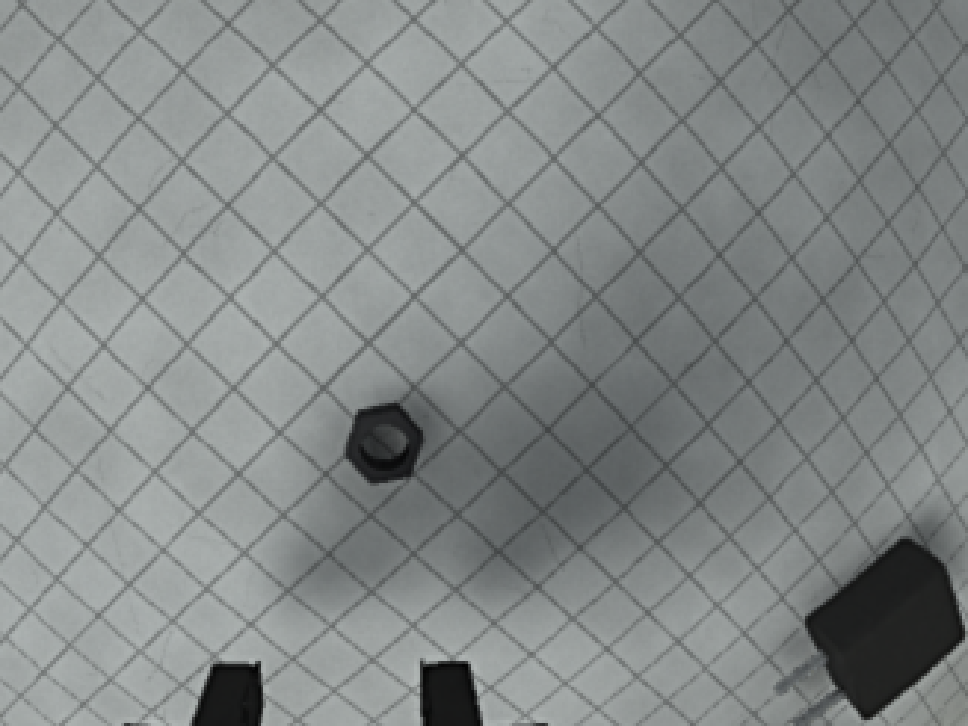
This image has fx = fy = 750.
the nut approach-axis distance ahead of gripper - 2.2 cm.
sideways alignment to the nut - 0.8 cm right.
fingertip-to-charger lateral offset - 14.5 cm right.
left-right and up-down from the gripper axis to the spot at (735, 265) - 9.6 cm right and 9.3 cm up.
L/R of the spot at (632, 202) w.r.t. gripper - Right.
